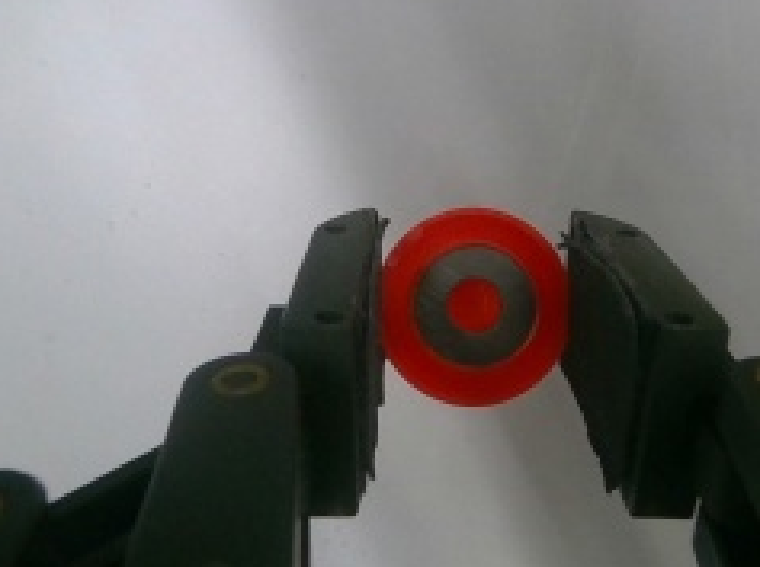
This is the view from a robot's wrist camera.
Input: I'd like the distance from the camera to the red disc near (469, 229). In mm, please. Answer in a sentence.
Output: The red disc near (469, 229) has a depth from the camera of 85 mm.
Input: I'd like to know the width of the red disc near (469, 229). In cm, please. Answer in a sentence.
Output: Width-wise, the red disc near (469, 229) comes in at 2.3 cm.
